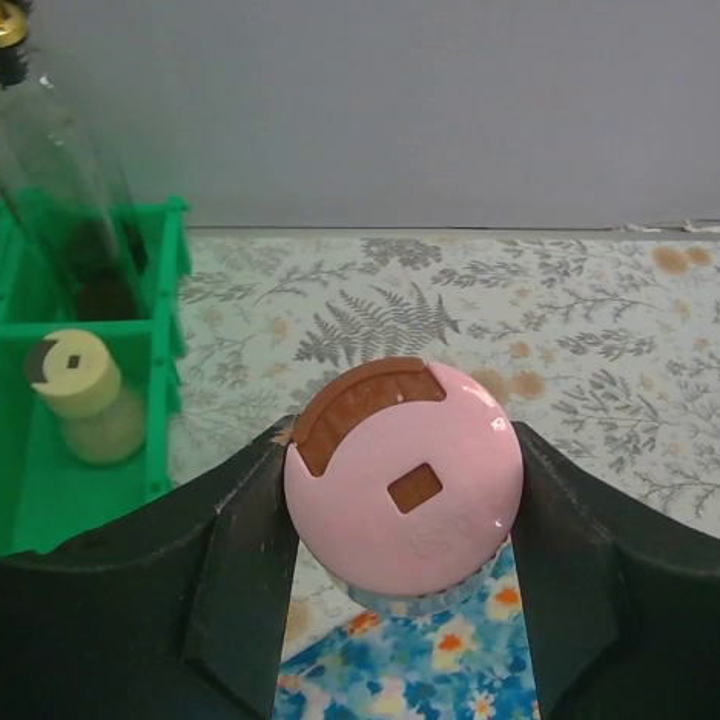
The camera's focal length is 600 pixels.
Input: How wide must the gripper open to fit around the pink-lidded shaker?
[1] 1.0 in
[2] 1.8 in
Output: 2
